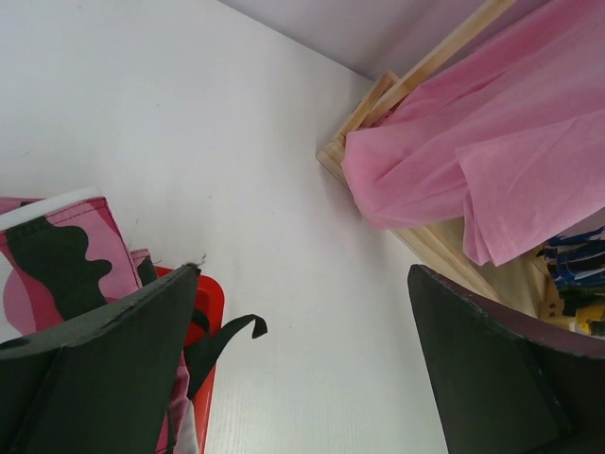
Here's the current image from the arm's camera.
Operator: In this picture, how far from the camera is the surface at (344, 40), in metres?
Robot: ~0.621 m
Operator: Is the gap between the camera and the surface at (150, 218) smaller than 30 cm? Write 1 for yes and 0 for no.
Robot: 0
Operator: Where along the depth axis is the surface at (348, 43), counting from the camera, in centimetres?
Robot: ~62.9 cm
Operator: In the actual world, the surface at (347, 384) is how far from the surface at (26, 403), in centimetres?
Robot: ~41.2 cm
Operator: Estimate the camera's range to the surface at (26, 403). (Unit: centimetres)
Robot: ~6.0 cm
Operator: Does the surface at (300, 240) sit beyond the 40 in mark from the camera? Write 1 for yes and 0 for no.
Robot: 0
